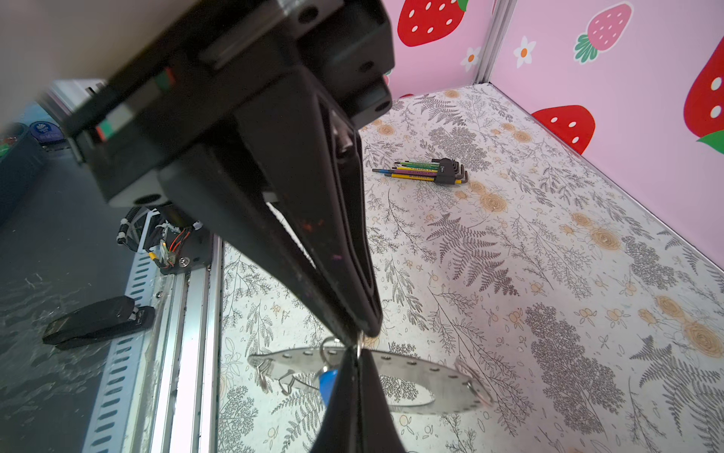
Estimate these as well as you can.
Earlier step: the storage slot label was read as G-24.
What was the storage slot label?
The storage slot label was G-24.
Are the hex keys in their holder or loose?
The hex keys are held together in their black holder.
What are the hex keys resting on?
The hex keys are resting on the table with the plant-print surface.
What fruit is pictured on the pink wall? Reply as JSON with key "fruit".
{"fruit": "strawberry"}
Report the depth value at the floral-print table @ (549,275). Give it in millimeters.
About 375 mm from the camera.
